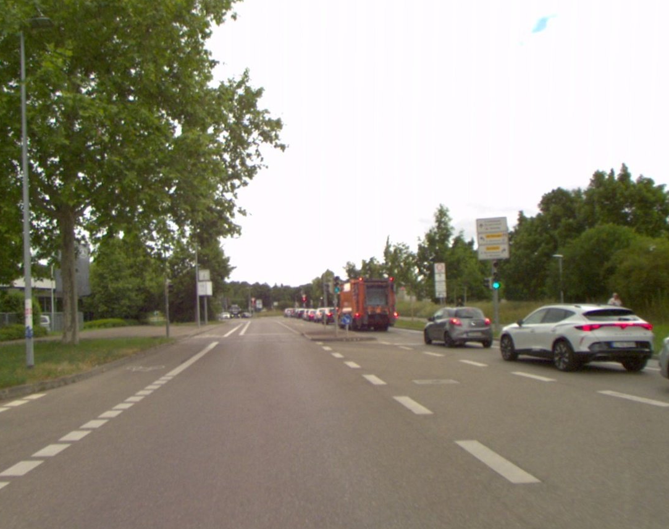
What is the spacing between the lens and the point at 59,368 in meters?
12.7

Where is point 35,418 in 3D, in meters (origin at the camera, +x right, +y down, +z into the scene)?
(-4.75, 2.41, 8.21)

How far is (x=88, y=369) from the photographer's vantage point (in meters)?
13.0

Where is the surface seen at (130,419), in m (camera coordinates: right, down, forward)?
(-3.14, 2.36, 8.07)

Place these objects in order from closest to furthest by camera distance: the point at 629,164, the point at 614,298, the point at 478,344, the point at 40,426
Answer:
the point at 40,426
the point at 478,344
the point at 614,298
the point at 629,164

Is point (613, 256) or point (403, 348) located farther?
point (613, 256)

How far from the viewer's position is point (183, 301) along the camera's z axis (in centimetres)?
6524

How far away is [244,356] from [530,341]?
8765mm

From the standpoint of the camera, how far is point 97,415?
8435mm

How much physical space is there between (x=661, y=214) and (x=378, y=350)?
23.9 meters

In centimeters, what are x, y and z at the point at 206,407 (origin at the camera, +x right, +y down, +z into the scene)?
(-220, 240, 907)

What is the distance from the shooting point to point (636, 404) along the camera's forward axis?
9.55 metres

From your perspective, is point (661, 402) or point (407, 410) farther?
point (661, 402)

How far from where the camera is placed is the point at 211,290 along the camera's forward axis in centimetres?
5357

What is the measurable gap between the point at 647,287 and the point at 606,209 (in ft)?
33.8

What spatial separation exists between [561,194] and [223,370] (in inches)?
1377

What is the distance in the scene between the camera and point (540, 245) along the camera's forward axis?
4303 cm

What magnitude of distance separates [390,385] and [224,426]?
192 inches

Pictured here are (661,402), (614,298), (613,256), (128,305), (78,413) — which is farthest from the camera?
(128,305)

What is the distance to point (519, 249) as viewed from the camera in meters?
45.2

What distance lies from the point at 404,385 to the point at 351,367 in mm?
3450

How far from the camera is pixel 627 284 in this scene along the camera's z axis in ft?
96.4

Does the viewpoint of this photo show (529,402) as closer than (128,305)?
Yes
